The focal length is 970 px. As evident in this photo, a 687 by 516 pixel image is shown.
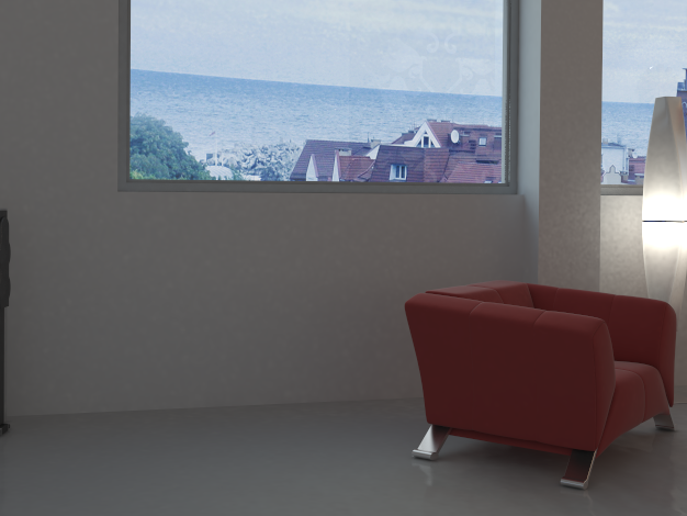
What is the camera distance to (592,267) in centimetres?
581

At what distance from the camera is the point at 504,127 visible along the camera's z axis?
235 inches

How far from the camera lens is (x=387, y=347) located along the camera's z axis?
5.72 meters

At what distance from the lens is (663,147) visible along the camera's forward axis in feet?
18.6

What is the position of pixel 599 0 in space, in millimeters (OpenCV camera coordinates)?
(1517, -1523, 5711)

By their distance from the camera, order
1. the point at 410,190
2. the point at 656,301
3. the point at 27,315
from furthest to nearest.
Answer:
the point at 410,190, the point at 27,315, the point at 656,301

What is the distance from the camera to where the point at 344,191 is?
5698 millimetres

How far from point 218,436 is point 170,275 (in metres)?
1.01

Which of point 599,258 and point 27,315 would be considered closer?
point 27,315

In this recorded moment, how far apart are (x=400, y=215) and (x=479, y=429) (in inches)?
65.7

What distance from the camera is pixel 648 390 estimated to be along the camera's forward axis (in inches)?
178

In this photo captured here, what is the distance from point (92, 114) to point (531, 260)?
2.66 meters

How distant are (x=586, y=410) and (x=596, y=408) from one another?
0.14 ft

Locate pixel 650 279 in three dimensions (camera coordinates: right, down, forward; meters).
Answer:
(1.80, 0.12, 5.75)

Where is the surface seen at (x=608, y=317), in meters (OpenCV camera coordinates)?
(1.33, 0.30, 4.93)

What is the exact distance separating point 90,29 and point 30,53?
0.34 m

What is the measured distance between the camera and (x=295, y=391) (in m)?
5.60

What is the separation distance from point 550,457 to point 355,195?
6.21ft

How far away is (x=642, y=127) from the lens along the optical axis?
6203mm

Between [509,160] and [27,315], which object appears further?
[509,160]

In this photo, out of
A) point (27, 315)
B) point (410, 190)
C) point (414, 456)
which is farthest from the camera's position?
point (410, 190)

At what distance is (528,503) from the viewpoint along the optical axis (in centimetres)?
385

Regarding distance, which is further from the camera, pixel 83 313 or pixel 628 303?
pixel 83 313
